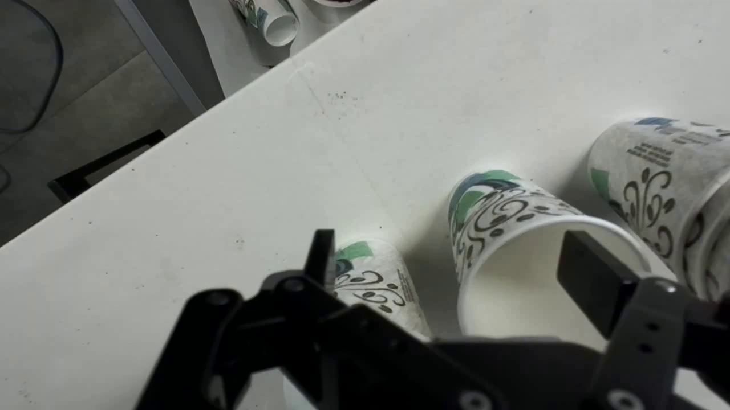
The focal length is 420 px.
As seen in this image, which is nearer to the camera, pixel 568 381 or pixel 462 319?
pixel 568 381

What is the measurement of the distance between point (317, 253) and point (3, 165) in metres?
1.455

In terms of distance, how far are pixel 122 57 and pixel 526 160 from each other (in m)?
1.138

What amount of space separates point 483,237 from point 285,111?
148 millimetres

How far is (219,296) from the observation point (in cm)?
11.0

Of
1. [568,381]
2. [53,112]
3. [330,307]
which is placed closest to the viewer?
[568,381]

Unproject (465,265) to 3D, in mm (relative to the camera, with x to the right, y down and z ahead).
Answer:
(45, 27, 193)

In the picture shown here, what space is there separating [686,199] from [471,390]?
16.5 centimetres

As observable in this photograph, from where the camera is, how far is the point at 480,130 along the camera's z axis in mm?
270

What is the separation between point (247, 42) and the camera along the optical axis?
0.655 meters

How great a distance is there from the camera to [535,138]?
0.272 m

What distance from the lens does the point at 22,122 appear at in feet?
3.722

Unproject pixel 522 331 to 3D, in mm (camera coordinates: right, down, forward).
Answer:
(84, 68, 229)

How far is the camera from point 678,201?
184mm

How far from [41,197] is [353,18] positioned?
1.361m

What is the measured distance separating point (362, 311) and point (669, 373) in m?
0.061

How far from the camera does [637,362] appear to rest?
0.079 metres

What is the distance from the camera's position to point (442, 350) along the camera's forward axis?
0.092 metres

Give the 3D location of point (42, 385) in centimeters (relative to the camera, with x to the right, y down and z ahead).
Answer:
(-27.9, 15.2, 35.9)

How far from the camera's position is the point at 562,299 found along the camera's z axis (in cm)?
24.7

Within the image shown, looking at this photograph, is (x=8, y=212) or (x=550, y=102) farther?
(x=8, y=212)

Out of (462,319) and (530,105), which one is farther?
(530,105)

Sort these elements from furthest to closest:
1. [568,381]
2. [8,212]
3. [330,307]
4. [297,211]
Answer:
1. [8,212]
2. [297,211]
3. [330,307]
4. [568,381]
